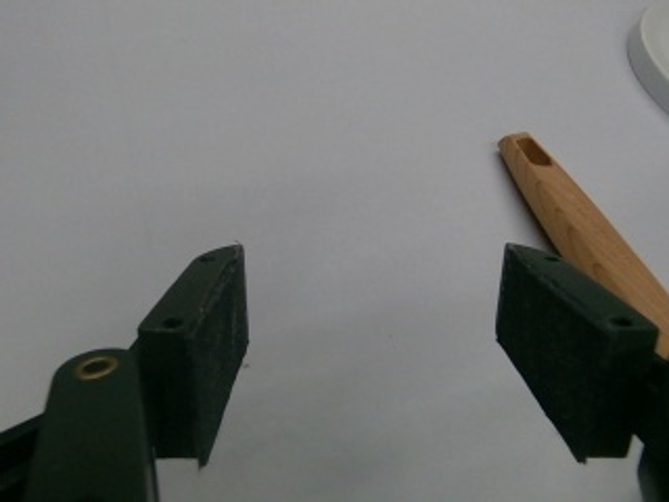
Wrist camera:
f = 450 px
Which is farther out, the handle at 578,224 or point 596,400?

the handle at 578,224

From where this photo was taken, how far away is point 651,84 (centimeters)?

25.8 cm

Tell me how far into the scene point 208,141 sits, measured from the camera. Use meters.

0.199 m

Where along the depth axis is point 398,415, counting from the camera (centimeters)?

13.8 cm

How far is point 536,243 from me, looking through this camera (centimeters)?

18.4 cm

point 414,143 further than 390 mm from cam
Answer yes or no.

no

